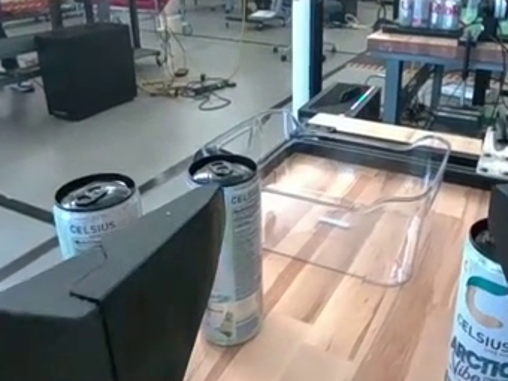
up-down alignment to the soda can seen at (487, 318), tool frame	down 14.9 cm
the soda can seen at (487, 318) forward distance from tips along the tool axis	13.1 cm
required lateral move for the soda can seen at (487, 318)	right
